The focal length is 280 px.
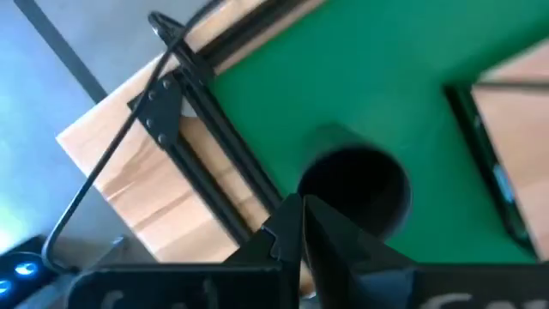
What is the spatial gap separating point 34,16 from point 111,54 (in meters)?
0.37

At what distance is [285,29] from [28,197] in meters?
1.77

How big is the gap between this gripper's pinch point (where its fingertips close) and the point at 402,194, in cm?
11.6

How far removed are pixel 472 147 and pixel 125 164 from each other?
399 millimetres

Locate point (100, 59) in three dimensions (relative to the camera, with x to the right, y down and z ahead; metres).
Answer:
(-0.783, -0.434, 1.223)

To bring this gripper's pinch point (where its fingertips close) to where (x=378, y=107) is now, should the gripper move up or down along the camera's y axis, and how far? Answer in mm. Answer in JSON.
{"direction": "up", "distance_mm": 72}

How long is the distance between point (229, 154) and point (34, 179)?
1.61 m

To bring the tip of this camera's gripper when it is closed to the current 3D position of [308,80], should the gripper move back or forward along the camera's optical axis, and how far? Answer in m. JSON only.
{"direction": "forward", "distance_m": 0.188}

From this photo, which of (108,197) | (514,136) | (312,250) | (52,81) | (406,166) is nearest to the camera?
(312,250)

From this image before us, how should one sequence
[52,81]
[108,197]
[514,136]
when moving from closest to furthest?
[514,136] → [108,197] → [52,81]

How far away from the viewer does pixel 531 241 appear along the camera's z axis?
275 mm

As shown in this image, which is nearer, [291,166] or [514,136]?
[514,136]

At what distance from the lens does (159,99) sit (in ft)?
1.00

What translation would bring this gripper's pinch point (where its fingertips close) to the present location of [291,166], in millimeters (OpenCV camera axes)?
(7, -8, 217)

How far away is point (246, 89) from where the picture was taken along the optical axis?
30.9 cm

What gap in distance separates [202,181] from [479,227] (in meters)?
0.33

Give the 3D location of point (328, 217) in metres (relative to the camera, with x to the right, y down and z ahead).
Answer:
(0.015, 0.018, 0.082)

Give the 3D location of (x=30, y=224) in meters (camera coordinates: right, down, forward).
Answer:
(-1.328, 0.361, 1.480)

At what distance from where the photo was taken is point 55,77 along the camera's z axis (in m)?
1.25

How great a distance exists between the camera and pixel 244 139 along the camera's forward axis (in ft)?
1.06

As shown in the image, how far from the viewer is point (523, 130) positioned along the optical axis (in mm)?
244

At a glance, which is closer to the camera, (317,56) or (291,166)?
(317,56)

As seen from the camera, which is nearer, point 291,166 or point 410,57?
point 410,57

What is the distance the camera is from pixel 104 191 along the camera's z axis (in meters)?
0.36

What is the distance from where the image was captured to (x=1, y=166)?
1402 millimetres

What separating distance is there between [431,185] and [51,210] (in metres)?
1.79

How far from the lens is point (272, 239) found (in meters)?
0.07
